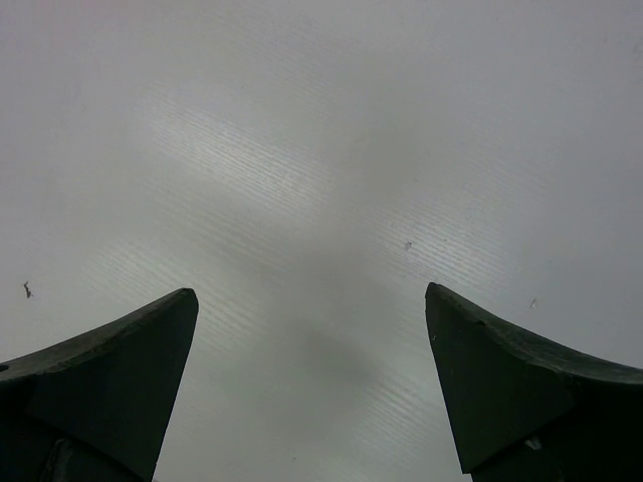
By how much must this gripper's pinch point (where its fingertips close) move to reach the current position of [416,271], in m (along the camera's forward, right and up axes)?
(0.122, 0.068, 0.000)

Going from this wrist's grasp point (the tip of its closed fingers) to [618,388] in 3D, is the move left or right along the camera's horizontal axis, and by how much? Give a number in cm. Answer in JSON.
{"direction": "right", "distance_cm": 4.4}

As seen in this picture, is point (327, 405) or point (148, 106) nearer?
point (327, 405)

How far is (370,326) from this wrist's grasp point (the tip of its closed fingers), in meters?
0.14

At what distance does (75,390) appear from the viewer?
0.08 meters

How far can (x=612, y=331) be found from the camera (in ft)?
0.84

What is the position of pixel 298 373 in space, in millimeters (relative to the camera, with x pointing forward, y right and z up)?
(278, -17, -90)

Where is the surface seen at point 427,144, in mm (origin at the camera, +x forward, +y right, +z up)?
(273, 72, 69)

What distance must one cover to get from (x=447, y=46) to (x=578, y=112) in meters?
0.10

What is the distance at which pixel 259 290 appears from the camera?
11.12 inches

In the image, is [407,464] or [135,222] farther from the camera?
[135,222]

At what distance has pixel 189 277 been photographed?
0.29 metres

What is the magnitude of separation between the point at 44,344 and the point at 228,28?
277 mm

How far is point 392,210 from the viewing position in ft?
0.90

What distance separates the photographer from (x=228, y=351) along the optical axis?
0.931 ft

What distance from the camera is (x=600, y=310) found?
10.12 inches

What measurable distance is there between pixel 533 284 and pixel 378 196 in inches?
4.69

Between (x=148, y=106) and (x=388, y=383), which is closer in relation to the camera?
(x=388, y=383)

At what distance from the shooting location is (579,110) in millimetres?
263

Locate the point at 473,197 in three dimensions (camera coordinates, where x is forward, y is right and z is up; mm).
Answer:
(268, 102, 32)

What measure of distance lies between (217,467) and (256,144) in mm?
234

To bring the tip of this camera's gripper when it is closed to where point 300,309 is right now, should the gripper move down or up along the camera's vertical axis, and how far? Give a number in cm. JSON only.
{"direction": "down", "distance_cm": 2.7}

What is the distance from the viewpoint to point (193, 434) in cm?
28.5

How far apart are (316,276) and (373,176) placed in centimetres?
8.0

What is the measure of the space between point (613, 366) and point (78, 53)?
1.239 ft
